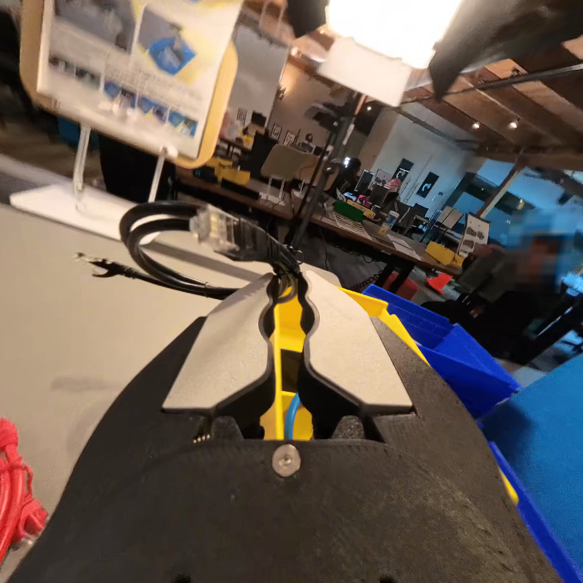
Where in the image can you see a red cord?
(14,492)

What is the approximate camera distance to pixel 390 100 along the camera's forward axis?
1.624 feet

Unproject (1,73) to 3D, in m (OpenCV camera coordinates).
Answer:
(-3.096, -2.319, 2.607)

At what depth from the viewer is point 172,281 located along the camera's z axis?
13.2cm

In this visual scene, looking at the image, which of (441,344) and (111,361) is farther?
(441,344)

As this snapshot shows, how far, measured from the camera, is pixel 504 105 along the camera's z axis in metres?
4.64

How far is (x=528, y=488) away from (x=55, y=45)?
44.85 inches

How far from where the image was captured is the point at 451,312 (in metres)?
1.99

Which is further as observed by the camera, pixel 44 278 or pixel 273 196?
pixel 273 196

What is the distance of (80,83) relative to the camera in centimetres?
43.7

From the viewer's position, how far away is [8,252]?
0.34 meters

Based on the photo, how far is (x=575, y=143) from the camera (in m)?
4.82

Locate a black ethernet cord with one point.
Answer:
(143, 262)

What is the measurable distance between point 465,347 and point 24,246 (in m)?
0.88

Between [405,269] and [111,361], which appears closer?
[111,361]

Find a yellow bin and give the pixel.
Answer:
(372, 307)

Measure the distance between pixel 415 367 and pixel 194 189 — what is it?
74.59 inches

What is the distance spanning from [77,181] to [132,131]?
160 mm

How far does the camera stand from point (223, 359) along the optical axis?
3.03 inches

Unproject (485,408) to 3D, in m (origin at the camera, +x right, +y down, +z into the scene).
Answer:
(0.396, 0.239, 0.500)
